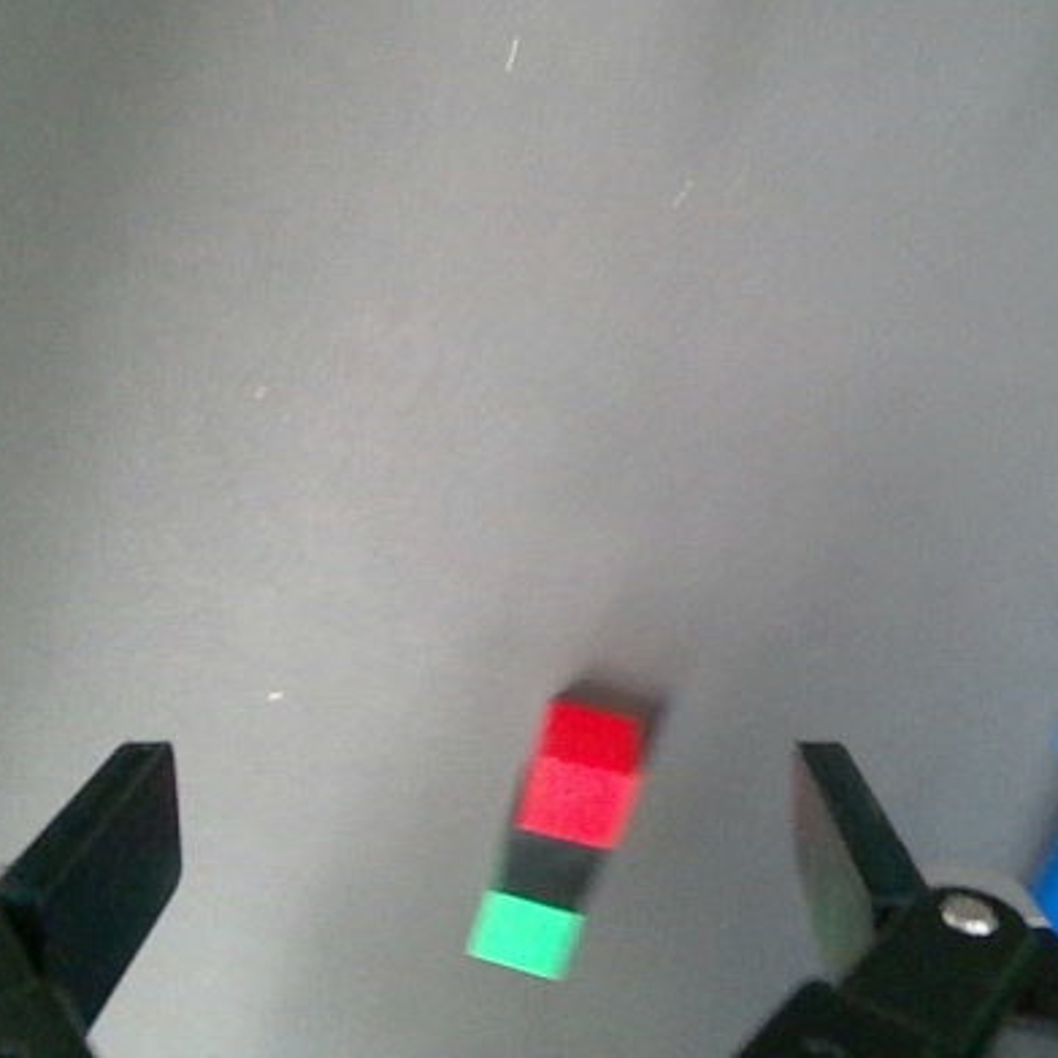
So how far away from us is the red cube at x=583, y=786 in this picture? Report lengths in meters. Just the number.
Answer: 0.382
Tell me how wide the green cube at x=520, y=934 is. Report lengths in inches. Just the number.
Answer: 1.5
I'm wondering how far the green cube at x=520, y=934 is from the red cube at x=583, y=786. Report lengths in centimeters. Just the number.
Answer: 7.8
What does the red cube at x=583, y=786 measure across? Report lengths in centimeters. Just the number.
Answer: 3.8
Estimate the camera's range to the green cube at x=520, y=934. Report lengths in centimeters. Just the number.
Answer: 41.0
